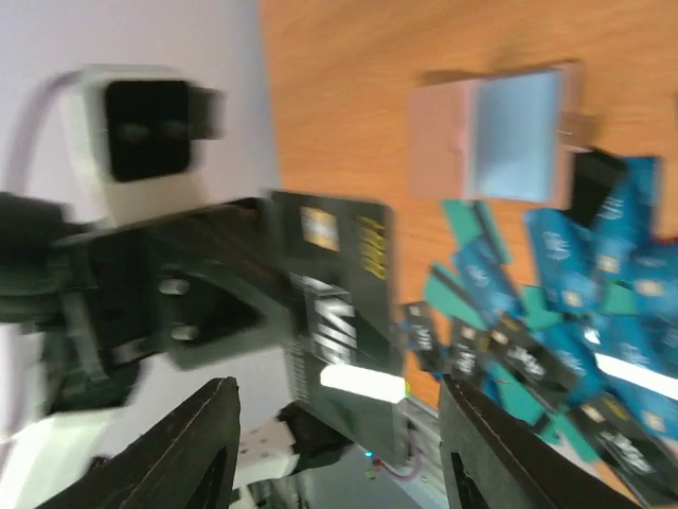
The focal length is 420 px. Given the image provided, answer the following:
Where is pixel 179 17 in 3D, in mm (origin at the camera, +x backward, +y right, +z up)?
(-698, -265, 396)

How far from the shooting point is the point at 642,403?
0.291 m

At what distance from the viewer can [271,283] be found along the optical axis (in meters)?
0.148

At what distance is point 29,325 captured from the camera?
0.238 metres

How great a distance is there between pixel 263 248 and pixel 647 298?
26.4cm

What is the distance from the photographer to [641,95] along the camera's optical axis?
26.0cm

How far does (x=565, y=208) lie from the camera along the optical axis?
314mm

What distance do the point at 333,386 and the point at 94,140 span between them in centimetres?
13.2

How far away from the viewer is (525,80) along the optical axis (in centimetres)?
31.4

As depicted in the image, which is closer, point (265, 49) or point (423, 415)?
point (423, 415)

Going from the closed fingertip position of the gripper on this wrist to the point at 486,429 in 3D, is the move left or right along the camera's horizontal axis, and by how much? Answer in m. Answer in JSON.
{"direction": "right", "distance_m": 0.025}

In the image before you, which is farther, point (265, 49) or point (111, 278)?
point (265, 49)

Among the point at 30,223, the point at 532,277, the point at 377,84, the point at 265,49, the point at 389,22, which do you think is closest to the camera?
the point at 30,223

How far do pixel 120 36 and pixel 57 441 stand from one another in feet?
2.035

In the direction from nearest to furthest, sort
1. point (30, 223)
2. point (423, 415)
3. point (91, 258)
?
point (91, 258) < point (30, 223) < point (423, 415)

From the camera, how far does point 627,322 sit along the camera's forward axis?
0.290 meters

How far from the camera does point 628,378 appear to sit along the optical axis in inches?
11.64

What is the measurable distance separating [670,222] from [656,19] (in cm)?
12.2

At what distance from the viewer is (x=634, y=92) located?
26.3 cm

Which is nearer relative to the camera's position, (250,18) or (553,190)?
(553,190)

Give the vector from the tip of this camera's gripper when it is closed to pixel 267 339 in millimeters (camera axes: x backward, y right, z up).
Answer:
(-61, -26, 1)

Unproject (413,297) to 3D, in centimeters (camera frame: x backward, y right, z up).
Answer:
(-50.1, 9.3, -5.5)

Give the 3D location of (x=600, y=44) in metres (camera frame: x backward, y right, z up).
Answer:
(-0.274, 0.176, 0.138)

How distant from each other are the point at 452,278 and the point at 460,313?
3.8 cm

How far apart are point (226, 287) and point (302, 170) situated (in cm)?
54.4

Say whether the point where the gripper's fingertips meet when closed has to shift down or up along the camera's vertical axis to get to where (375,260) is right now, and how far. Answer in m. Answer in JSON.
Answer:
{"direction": "up", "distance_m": 0.031}

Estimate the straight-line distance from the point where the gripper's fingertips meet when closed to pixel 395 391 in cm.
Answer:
3.3
